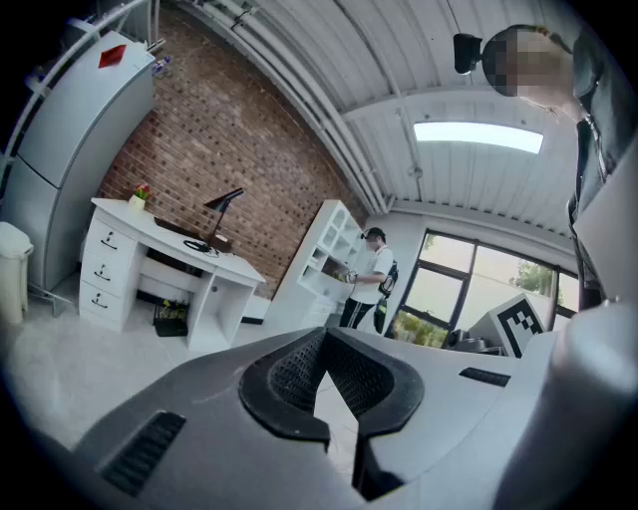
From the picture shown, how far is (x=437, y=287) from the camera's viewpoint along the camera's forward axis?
212.7 centimetres

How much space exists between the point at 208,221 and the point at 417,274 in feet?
9.902

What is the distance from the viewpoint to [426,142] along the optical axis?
4.450 feet

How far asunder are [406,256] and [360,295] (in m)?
1.279

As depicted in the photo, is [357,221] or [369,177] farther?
[357,221]

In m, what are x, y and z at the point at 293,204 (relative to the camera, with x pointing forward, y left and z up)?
(1.739, 0.352, 0.604)

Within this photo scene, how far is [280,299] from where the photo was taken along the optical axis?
68.23 inches

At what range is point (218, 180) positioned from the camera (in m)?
1.112

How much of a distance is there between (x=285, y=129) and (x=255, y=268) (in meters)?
1.598

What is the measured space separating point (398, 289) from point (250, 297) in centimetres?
205.1

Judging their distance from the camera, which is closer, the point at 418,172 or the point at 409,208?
the point at 418,172

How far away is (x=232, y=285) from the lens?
1278 millimetres

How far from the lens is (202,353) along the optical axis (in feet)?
2.742

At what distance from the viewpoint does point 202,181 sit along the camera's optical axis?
102.0 cm

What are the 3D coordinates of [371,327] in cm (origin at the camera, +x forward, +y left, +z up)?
(210.4, -73.3, -110.0)

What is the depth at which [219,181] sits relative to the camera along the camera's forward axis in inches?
44.17

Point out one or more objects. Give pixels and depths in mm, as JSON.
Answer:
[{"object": "lamp", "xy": [226, 202], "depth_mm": 875}]

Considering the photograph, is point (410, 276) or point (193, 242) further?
point (410, 276)
